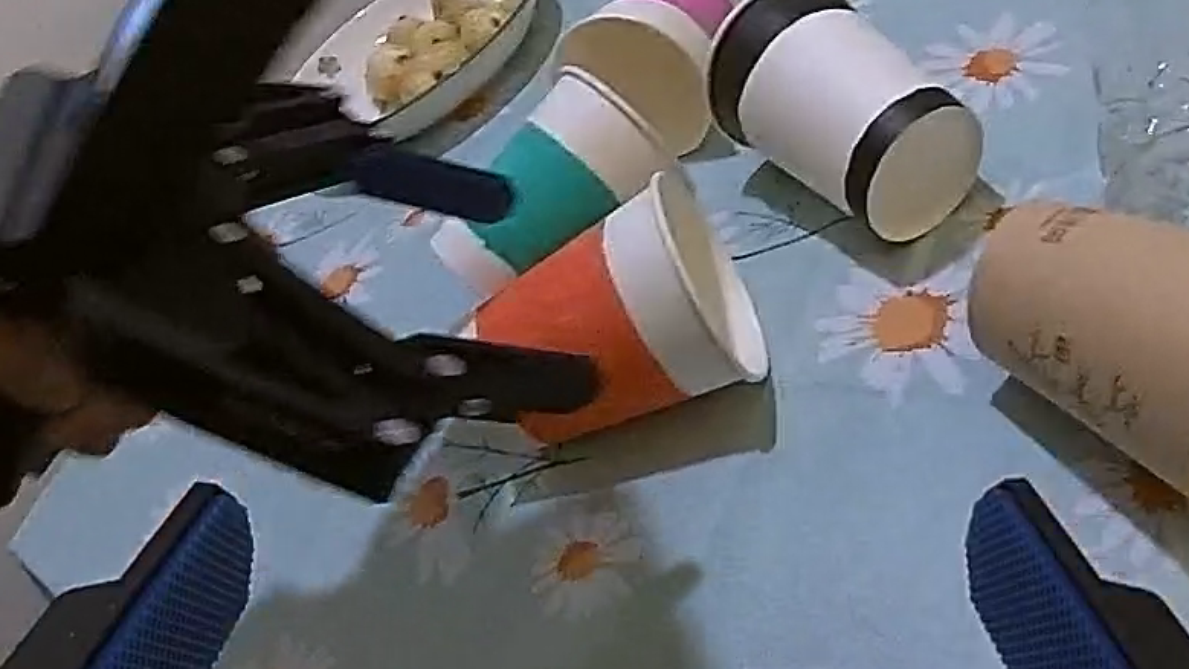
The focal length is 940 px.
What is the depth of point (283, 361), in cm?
19.3
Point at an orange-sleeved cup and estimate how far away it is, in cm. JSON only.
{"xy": [652, 298], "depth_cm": 27.9}
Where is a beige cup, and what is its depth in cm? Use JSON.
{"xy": [1177, 339], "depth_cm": 18.2}
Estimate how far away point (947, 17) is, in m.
0.41
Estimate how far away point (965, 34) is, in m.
0.39
